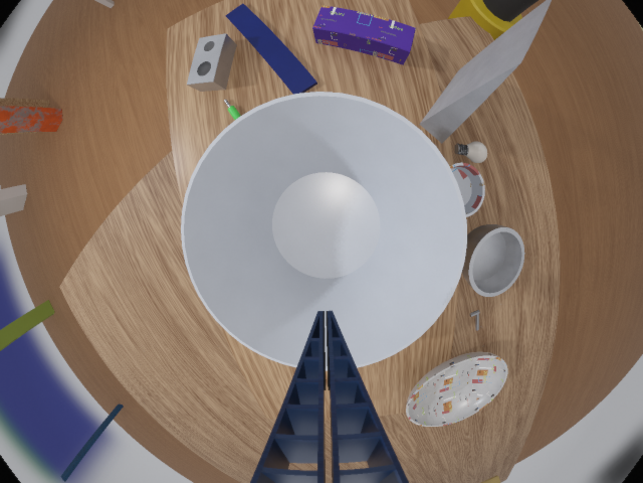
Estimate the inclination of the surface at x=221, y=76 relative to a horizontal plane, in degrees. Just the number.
90
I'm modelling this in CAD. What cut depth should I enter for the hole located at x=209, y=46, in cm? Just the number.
1
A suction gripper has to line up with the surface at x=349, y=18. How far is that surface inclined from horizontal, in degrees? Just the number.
0
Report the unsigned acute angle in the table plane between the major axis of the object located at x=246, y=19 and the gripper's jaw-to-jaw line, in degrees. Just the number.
57
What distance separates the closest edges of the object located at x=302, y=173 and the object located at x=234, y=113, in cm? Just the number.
8
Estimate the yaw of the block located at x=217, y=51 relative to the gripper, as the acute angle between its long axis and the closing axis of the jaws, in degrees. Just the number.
80
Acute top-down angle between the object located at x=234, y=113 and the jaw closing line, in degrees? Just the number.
57
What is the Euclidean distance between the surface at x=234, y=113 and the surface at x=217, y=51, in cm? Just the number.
8
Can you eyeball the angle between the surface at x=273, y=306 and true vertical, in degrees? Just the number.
30
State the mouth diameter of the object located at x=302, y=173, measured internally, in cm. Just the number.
22
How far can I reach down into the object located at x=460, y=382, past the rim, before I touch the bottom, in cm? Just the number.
4
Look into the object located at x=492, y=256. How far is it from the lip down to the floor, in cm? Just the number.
3
